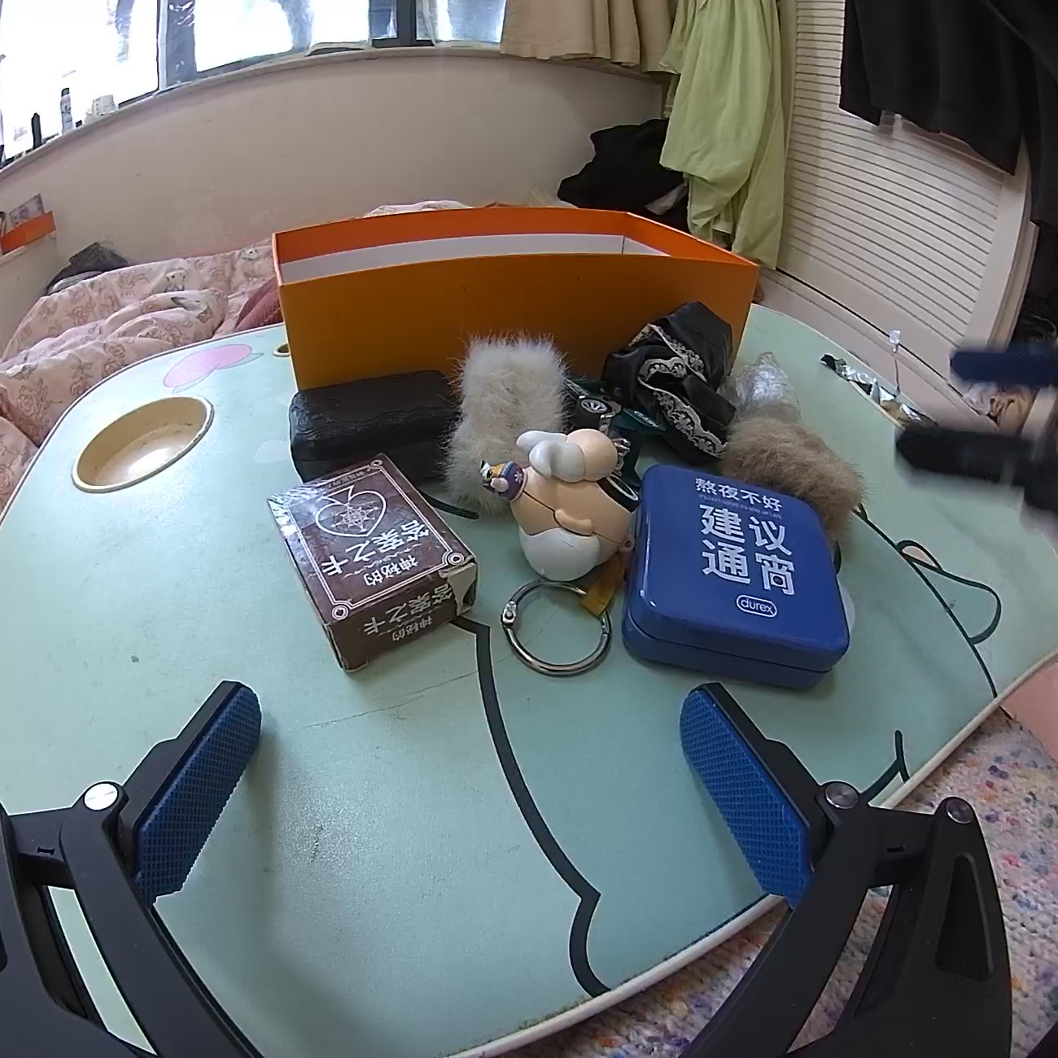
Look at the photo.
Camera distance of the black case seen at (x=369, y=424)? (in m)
0.152

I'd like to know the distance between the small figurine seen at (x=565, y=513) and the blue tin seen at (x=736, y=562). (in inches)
1.9

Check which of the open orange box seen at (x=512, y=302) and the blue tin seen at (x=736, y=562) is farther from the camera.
open orange box

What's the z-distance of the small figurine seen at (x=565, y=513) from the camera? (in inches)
4.9

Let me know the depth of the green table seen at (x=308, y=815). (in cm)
9.5

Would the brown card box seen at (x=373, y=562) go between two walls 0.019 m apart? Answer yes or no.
No

